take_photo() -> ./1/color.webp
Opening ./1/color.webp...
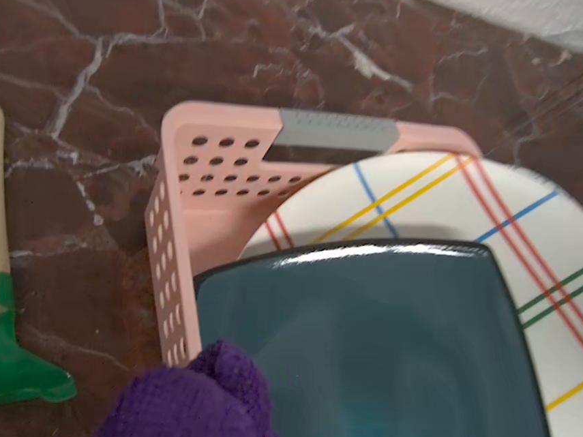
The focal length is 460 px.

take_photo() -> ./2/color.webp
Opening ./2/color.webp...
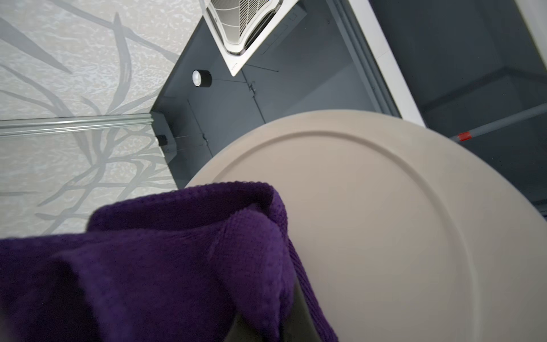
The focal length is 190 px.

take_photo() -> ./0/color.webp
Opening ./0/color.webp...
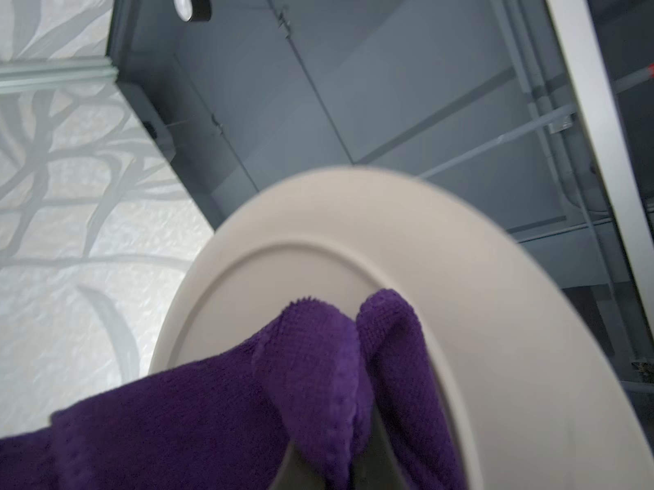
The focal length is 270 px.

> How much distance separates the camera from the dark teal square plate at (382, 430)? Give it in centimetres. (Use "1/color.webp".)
22.5
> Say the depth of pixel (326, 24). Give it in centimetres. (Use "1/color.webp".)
42.6
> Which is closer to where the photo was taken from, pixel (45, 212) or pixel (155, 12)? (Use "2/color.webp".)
pixel (155, 12)
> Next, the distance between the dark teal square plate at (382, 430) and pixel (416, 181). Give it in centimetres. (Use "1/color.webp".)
14.1
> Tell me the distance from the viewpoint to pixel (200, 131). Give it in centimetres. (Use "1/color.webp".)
22.4
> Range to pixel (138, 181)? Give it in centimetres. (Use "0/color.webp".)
58.8
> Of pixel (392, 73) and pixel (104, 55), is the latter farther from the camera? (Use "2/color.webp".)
No
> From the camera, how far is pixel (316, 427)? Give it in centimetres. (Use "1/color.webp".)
22.1
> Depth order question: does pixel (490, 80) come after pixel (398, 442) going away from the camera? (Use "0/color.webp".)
Yes
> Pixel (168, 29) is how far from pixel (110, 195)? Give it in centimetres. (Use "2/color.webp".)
50.6
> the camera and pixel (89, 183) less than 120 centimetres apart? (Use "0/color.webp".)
Yes
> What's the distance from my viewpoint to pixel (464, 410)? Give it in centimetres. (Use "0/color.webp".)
7.9
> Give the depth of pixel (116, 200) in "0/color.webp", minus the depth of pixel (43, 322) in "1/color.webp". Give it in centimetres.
33.8
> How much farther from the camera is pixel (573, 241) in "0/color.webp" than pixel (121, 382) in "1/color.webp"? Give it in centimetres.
125.5
